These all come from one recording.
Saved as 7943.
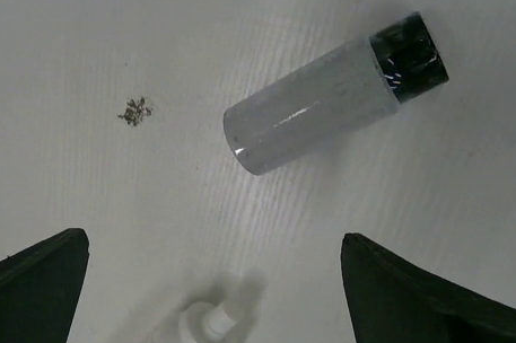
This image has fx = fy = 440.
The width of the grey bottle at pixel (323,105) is three centimetres.
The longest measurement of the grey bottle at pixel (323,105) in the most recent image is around nine centimetres.
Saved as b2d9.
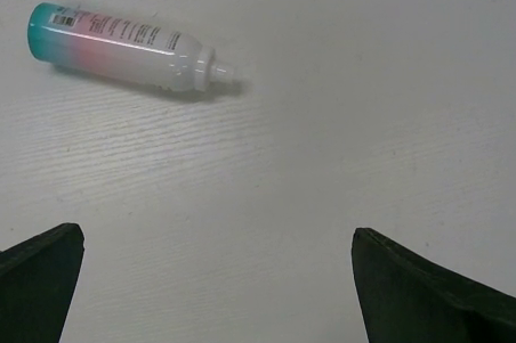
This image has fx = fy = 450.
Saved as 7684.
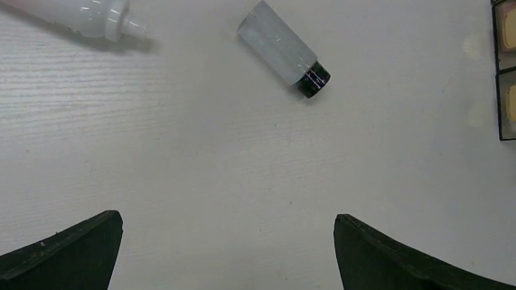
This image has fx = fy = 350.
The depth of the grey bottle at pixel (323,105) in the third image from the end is eighteen centimetres.
